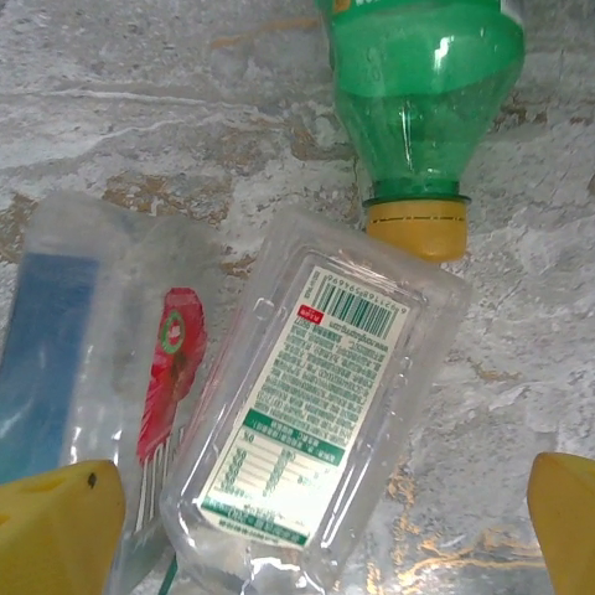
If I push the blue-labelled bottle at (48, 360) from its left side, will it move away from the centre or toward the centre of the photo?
Toward the centre.
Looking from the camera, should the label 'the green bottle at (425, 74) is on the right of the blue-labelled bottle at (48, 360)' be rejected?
No.
